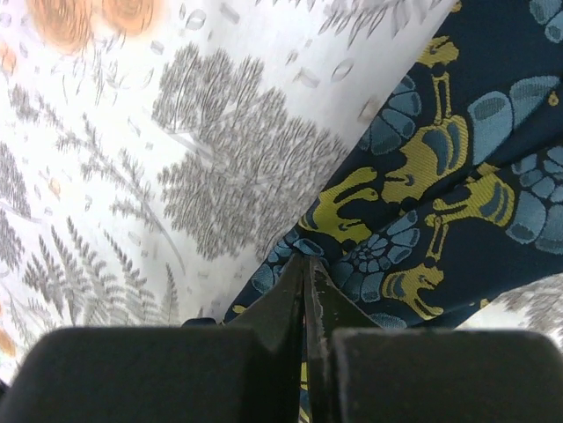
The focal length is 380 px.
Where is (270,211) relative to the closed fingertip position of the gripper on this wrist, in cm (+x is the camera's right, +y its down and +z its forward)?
(-1.4, -2.0, 0.6)

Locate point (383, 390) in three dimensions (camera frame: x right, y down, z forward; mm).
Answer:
(8, 15, 30)

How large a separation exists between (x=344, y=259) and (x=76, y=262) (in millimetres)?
173

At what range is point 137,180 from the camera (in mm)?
185

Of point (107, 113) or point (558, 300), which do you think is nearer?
point (558, 300)

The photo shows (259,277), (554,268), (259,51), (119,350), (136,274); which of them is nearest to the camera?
(119,350)

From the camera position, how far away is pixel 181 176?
17.1 centimetres

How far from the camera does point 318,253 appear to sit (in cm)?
14.7

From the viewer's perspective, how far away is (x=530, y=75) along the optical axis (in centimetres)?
9.8

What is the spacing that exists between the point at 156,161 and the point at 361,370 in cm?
16.1

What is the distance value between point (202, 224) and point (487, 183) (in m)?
0.118

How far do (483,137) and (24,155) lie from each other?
0.233m

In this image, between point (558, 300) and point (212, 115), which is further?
point (212, 115)

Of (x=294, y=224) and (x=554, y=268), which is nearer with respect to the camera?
(x=554, y=268)

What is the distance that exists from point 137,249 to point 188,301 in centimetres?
3.8

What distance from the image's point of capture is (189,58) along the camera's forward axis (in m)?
0.149

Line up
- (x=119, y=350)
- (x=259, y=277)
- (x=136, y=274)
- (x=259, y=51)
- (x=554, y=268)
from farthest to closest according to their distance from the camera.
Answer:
(x=136, y=274)
(x=259, y=277)
(x=259, y=51)
(x=554, y=268)
(x=119, y=350)

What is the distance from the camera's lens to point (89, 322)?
0.831ft

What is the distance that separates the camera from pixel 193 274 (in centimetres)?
19.0

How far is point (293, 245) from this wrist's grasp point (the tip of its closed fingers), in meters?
0.009

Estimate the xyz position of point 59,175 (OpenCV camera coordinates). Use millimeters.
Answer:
(-119, -19, 213)

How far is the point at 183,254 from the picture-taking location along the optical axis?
0.618 feet

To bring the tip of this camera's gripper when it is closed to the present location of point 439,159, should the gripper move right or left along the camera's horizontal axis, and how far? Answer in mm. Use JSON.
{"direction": "right", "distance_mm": 40}

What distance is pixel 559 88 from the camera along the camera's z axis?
0.315ft

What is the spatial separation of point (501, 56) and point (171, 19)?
116 millimetres

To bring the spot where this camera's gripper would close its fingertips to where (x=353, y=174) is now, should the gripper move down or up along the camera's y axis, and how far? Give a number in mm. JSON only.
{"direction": "up", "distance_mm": 33}

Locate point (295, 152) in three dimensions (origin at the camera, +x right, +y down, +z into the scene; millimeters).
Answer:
(5, -22, 141)
